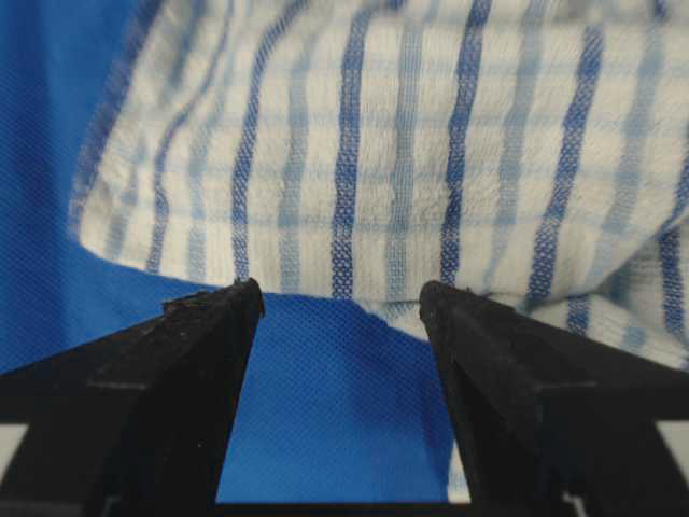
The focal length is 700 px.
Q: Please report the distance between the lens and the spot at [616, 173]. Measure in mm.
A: 171 millimeters
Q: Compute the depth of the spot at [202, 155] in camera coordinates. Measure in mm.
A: 190 millimeters
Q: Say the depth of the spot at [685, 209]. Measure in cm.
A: 16.7 centimeters
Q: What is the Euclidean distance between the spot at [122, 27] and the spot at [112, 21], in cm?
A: 0.4 centimeters
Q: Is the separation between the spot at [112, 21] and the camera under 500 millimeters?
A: yes
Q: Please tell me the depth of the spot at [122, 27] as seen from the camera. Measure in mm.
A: 207 millimeters
